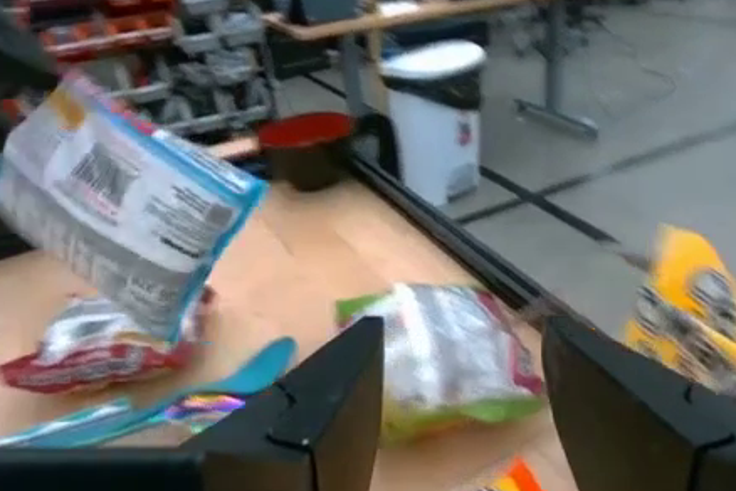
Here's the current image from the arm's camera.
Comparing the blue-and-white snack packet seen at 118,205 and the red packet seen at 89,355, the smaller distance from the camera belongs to the blue-and-white snack packet.
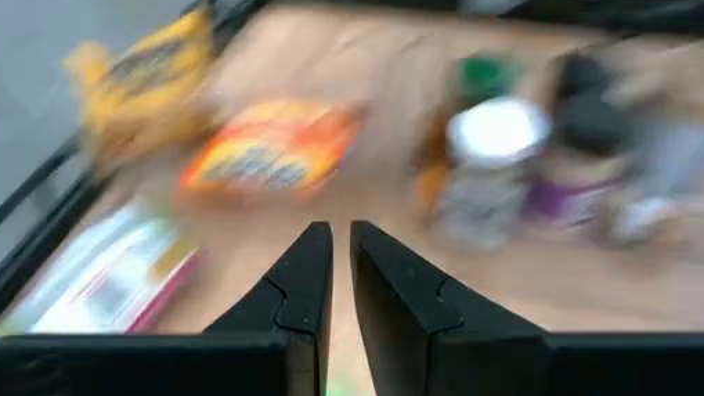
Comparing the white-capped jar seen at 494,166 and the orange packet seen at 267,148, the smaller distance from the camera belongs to the white-capped jar.
